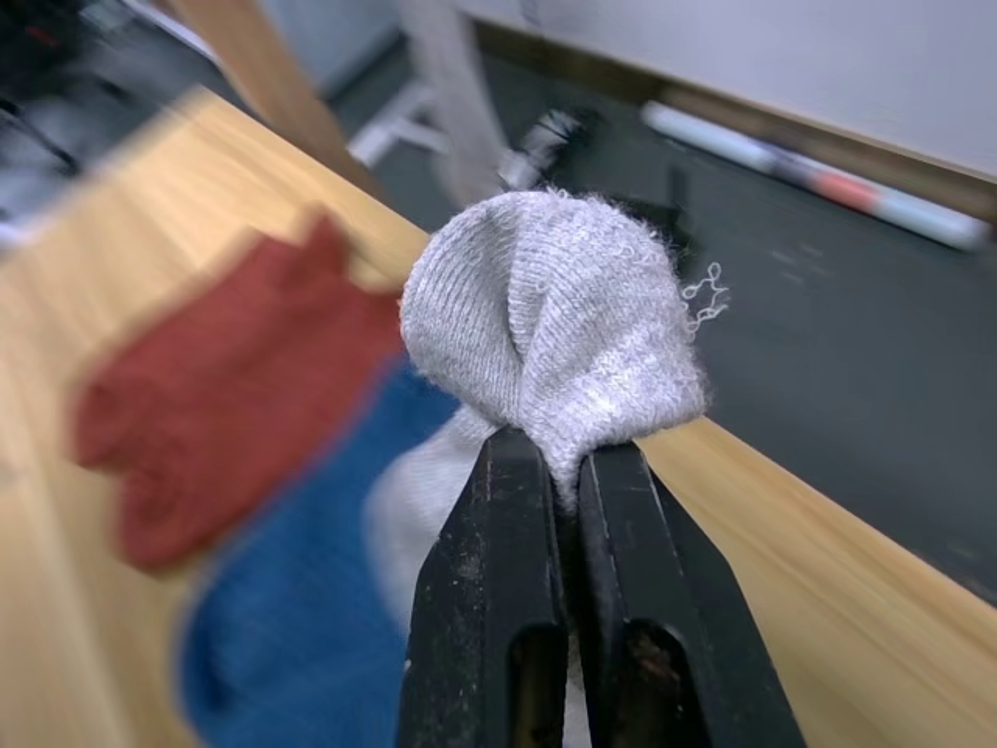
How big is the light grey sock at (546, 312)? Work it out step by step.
Real size ≈ 4.4 cm
Opposite edges: (454, 219), (662, 428)
Apparent size = √((662 - 454)² + (428 - 219)²) = 295 px
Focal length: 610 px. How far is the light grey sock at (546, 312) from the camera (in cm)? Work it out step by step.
Depth = focal length · real size / apparent size = 610 · 4.4 / 295 = 9.1 cm
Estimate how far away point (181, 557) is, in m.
0.263
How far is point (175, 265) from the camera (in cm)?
38.6
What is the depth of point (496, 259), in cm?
9.4
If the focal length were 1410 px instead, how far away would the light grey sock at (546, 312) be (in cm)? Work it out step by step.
Depth = focal length · real size / apparent size = 1410 · 4.4 / 295 = 21.0 cm
